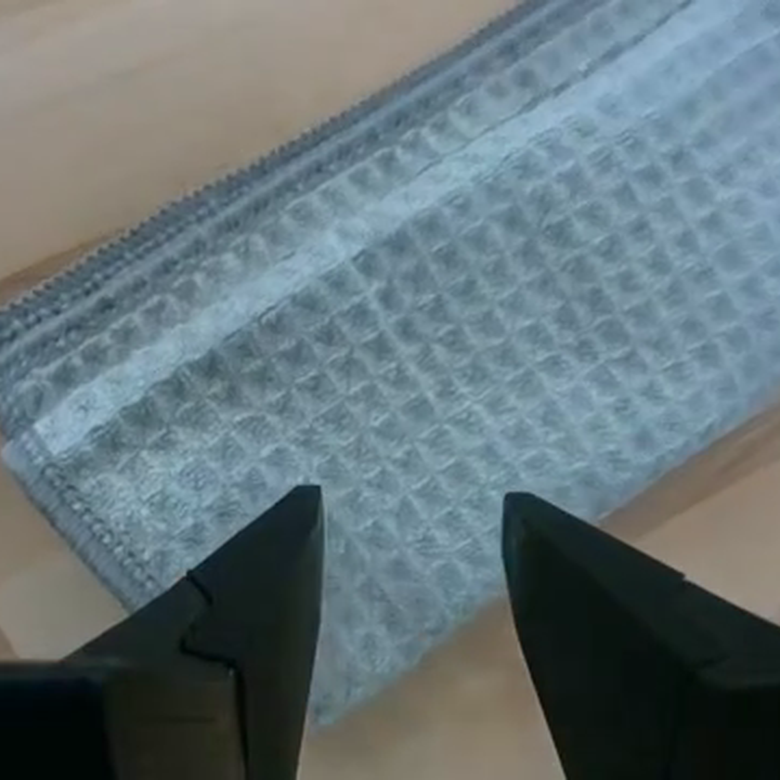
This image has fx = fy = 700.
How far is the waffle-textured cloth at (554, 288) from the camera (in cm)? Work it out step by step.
Physical size ≈ 9.9 cm
Endpoints: (426, 68), (661, 473)
Size in pixels = √((661 - 426)² + (473 - 68)²) = 468 px
Distance from the camera = focal length · physical size / size in pixels = 700 · 9.9 / 468 = 14.8 cm
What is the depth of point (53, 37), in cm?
13.2
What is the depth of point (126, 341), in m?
0.13
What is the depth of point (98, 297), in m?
0.13
